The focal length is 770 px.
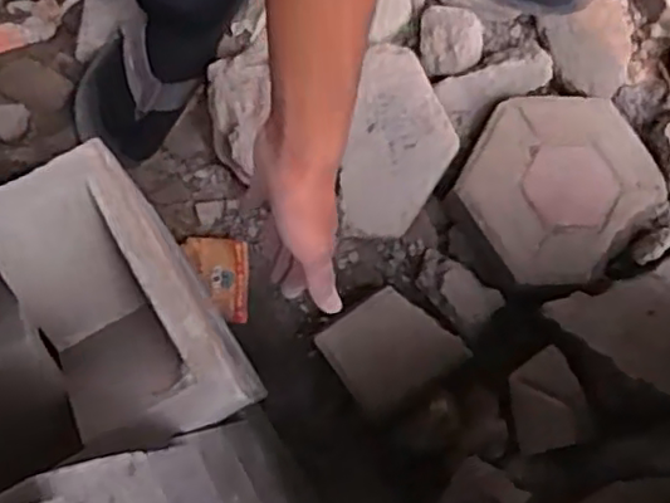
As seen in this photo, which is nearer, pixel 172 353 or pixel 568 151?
pixel 172 353

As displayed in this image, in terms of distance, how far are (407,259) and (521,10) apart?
0.313m

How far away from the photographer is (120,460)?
0.328 meters

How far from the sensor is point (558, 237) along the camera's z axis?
75.4 cm

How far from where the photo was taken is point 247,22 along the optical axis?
867mm

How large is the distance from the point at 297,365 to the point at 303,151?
1.181 feet

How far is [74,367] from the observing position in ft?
1.708

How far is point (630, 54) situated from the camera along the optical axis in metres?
0.844

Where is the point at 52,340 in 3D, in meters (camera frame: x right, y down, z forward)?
(-0.196, 0.061, 0.535)

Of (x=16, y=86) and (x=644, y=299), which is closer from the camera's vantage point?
(x=644, y=299)

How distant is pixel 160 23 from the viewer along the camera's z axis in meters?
0.817

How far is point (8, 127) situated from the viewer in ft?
2.807

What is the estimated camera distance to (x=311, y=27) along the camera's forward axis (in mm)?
389

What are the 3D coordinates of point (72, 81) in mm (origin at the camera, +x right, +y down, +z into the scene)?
(-296, -192, 868)

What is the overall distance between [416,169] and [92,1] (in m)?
0.421

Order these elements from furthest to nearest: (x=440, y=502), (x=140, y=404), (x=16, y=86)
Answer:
1. (x=16, y=86)
2. (x=440, y=502)
3. (x=140, y=404)

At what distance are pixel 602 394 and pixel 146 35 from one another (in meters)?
0.595

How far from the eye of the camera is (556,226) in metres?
0.754

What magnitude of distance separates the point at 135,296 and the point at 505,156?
1.341ft

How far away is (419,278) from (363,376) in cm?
12.3

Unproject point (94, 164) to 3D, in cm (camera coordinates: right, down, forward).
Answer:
(-16.0, -5.8, 51.2)

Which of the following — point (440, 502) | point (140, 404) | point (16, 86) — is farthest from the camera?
point (16, 86)

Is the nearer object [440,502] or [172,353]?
[172,353]
